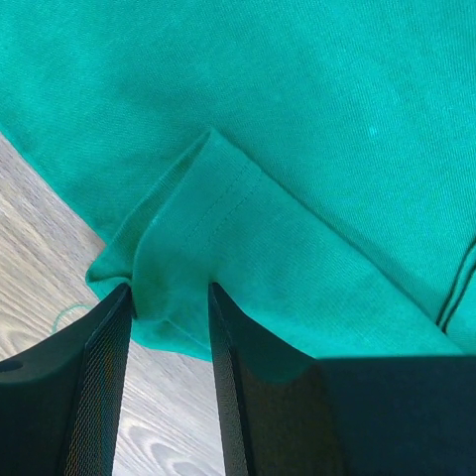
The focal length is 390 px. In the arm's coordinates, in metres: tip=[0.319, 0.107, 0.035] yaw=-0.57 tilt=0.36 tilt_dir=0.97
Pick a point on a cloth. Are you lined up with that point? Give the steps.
Cloth: at (294, 153)
Spot straight below the gripper: (169, 278)
Offset right in the picture ~ 0.044 m
Offset up in the picture ~ 0.050 m
Picture right, in the arm's axes = (cos(yaw), sin(yaw)) = (cos(-0.57), sin(-0.57)) = (0.842, -0.540)
Picture up, in the arm's axes = (-sin(yaw), cos(yaw)) = (0.540, 0.842)
Move = offset right * picture right + offset up * picture up = 0.044 * (0.842, -0.540) + 0.050 * (0.540, 0.842) = (0.064, 0.018) m
Target = tip + move = (0.319, 0.107) + (0.064, 0.018) = (0.383, 0.125) m
Length of the move = sqrt(0.064**2 + 0.018**2) = 0.066 m
Lined up (within 0.02 m)? 0.066 >= 0.02, so no
